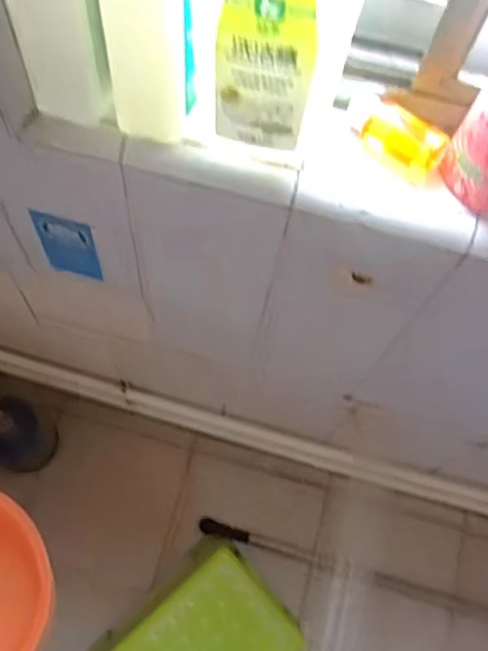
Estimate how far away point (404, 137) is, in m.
0.521
